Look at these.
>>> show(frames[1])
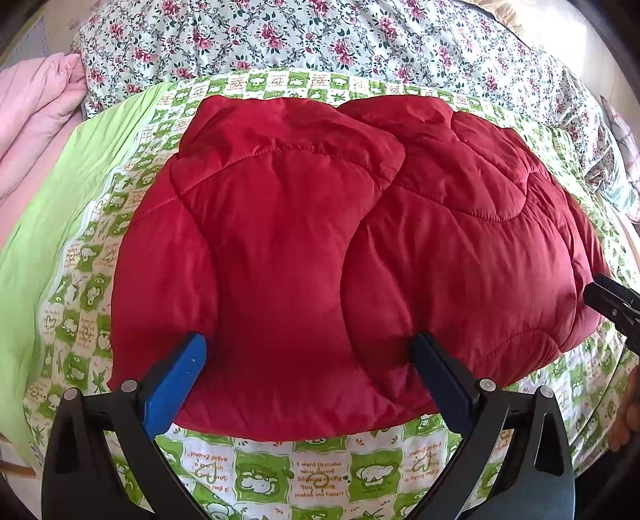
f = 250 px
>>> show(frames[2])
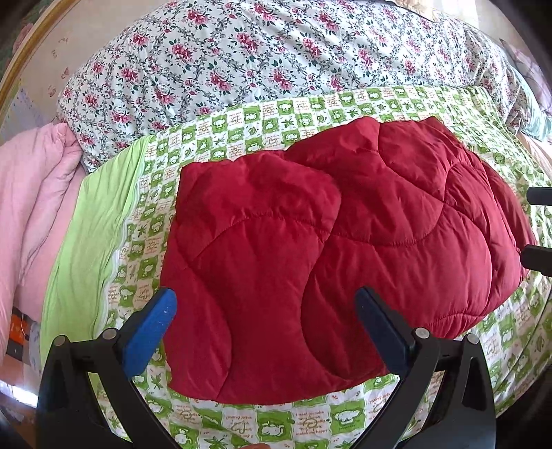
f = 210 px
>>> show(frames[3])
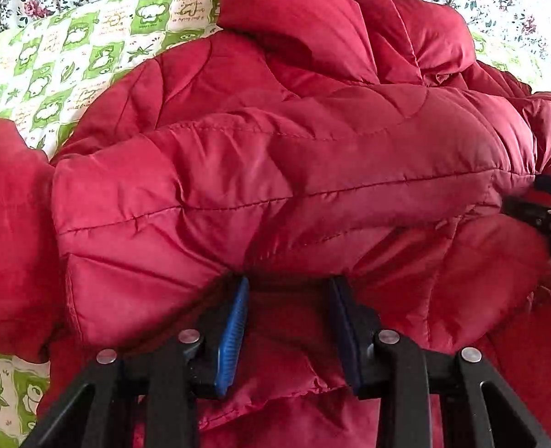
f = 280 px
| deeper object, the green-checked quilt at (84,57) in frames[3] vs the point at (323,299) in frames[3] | green-checked quilt at (84,57) in frames[3] |
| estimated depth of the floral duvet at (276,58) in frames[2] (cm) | 37 |
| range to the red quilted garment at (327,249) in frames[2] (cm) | 17 |
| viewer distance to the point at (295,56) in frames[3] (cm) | 18 |
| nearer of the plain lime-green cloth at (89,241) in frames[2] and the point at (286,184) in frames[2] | point at (286,184) in frames[2] |
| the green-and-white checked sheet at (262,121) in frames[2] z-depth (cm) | 44 |
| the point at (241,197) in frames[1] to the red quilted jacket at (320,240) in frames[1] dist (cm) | 5 |
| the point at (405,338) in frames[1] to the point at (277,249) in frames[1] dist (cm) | 7 |
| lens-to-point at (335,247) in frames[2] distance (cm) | 17 |
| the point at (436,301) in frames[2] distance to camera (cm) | 12 |
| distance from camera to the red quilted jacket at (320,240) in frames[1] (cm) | 12 |
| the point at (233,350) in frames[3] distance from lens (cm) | 8 |
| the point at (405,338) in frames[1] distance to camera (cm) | 10 |
